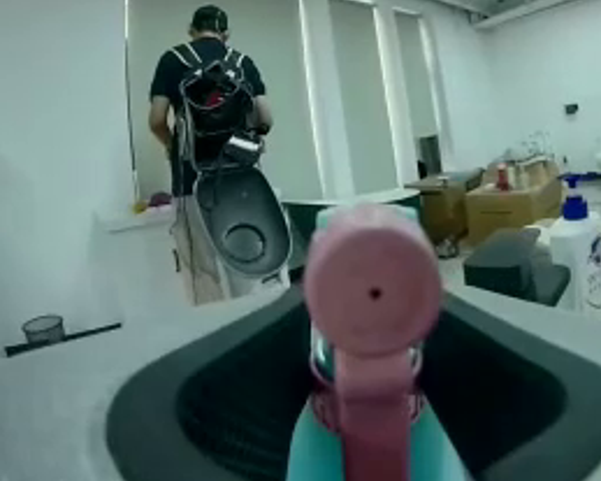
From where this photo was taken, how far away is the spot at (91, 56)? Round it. Around 1.9 m.
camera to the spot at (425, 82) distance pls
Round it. Around 3.7 m.
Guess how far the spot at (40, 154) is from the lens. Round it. Around 1.9 m.
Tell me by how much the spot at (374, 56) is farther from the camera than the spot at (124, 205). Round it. Around 1.0 m.
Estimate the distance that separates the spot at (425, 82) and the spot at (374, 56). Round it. Around 0.9 m.
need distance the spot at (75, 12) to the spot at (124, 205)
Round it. Around 1.3 m.
